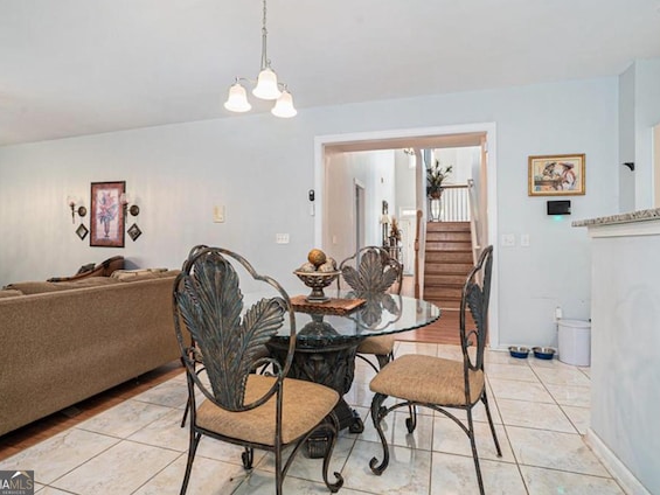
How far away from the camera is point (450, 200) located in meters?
10.2

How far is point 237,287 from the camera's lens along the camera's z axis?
1.17m

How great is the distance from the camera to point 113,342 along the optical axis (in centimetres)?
250

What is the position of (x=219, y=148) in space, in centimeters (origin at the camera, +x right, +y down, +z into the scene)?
(-135, -120, 450)

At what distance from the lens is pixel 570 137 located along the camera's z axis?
11.0 ft

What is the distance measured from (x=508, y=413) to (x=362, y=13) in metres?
2.66

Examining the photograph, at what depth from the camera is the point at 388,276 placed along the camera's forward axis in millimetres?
2574

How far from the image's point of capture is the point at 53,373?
211cm

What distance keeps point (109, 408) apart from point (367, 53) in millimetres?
3112

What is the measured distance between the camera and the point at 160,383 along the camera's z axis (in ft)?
9.23

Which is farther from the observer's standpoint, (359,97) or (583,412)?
(359,97)

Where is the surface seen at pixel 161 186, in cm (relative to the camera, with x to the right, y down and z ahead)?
(-218, -80, 480)

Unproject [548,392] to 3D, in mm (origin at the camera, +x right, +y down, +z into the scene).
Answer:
(1521, 1012, 2535)

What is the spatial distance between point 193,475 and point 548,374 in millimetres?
2661

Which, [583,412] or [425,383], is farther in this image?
[583,412]

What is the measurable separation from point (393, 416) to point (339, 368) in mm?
643

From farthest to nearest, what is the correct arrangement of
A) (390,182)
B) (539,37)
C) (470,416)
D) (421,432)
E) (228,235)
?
(390,182), (228,235), (539,37), (421,432), (470,416)

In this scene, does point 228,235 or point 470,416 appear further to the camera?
point 228,235

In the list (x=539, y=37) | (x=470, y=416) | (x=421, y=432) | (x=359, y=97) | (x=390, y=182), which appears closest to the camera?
(x=470, y=416)

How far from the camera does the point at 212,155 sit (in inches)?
178

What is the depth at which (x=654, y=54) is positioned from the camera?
287cm

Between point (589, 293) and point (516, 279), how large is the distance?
62 cm

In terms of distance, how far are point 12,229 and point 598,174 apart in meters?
7.82
